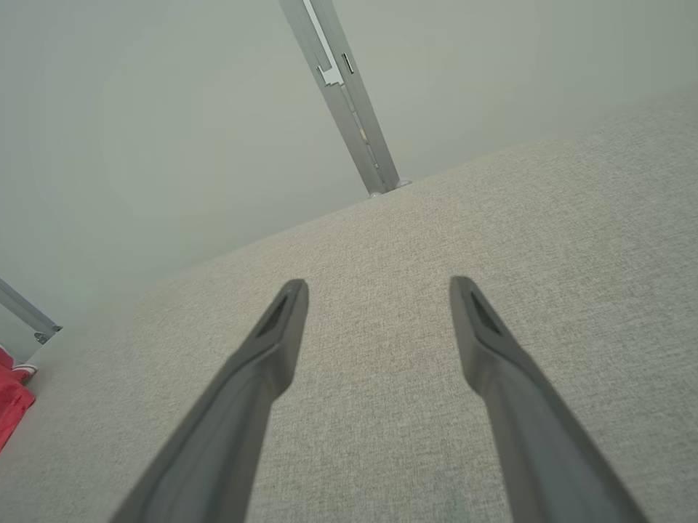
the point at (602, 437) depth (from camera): 0.152 meters
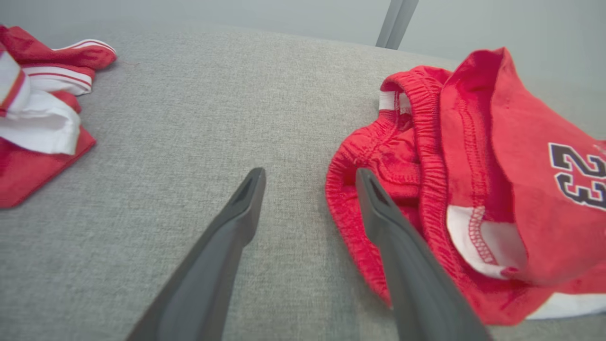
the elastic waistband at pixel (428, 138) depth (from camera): 0.148 meters
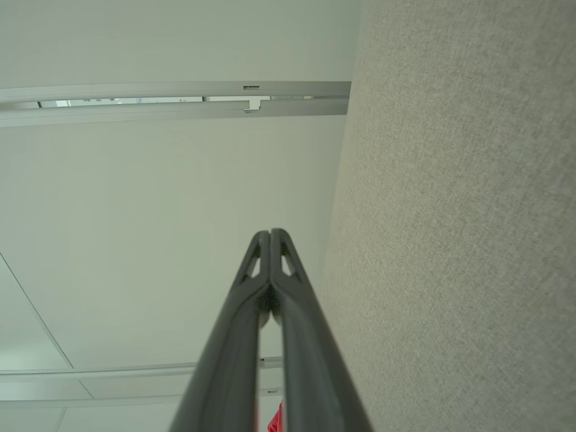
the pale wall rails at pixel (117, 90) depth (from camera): 0.626 meters
